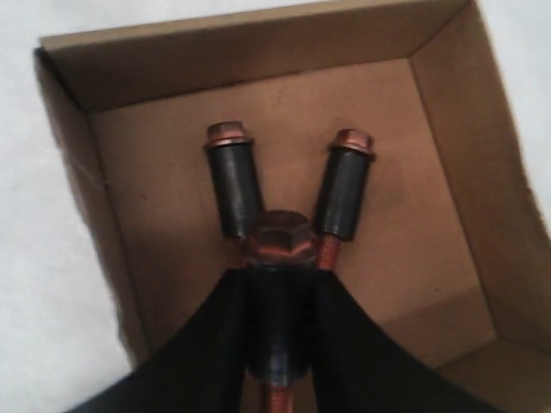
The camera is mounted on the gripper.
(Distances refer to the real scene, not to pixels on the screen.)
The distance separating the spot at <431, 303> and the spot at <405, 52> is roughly 117 mm.
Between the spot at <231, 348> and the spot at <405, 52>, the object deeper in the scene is the spot at <405, 52>.
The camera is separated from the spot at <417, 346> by 187 mm.
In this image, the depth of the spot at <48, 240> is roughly 161 mm.
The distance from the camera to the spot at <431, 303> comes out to 193 mm.
